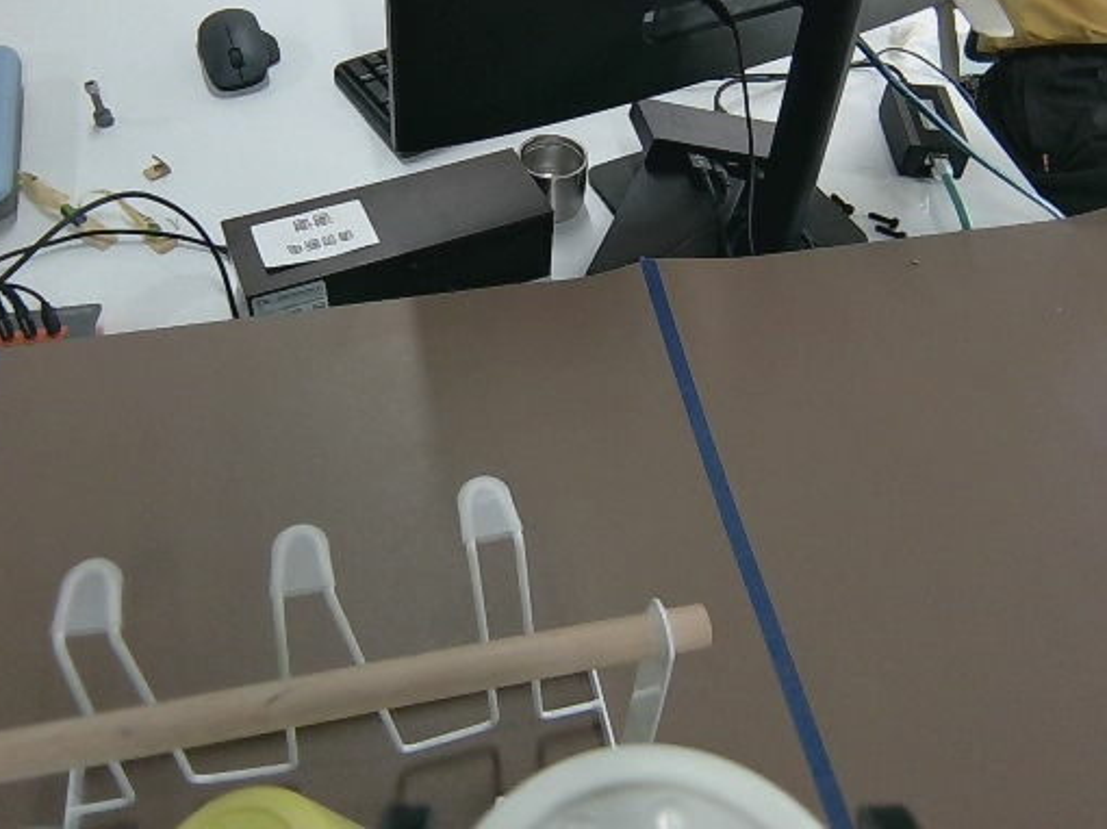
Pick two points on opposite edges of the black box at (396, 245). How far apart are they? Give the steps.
Actual span ≈ 22.4 cm
Edge pixels: (241, 284), (549, 207)
Apparent span = sqrt((549 - 241)^2 + (284 - 207)^2) = 317 px
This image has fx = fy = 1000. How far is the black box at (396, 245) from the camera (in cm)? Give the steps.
Depth = focal length * actual span / apparent span = 1000 * 22.4 / 317 = 70.7 cm
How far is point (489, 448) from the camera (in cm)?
55.5
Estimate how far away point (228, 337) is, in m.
0.597
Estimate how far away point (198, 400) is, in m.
0.567
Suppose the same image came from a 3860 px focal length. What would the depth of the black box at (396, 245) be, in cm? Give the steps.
Depth = focal length * actual span / apparent span = 3860 * 22.4 / 317 = 272.8 cm
